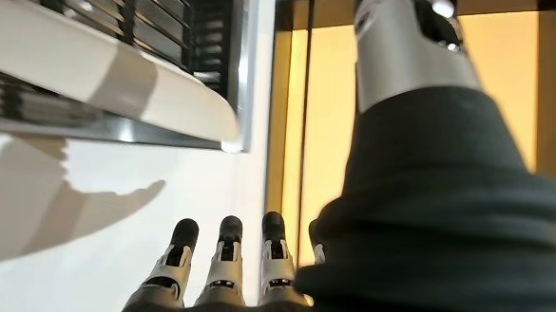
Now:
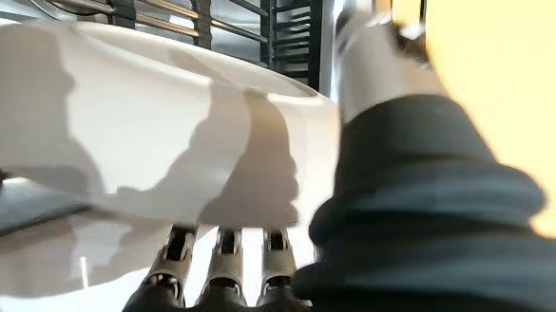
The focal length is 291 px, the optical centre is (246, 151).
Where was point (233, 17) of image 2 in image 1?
[156, 42]
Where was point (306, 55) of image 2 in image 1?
[217, 83]
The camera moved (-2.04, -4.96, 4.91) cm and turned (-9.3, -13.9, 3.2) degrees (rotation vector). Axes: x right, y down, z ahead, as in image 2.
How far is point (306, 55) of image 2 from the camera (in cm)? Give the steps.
Match in image 1: (217, 83)
Lens distortion: small
Without the rotation = (217, 83) rotated by (9.3, 13.9, -3.2) degrees = (283, 30)
Parallax in y = 30 - 55 = -25 px
Pixels from centre = 30 - 151 = -121 px
Depth = (focal length × move down - pixels from centre × move ahead) / parallax = (291 × (-4.96) - (-121) × 4.91) / (-25) = (-1443.36 - (-594.11)) / (-25) = -849.25 / (-25) = 34.0 cm
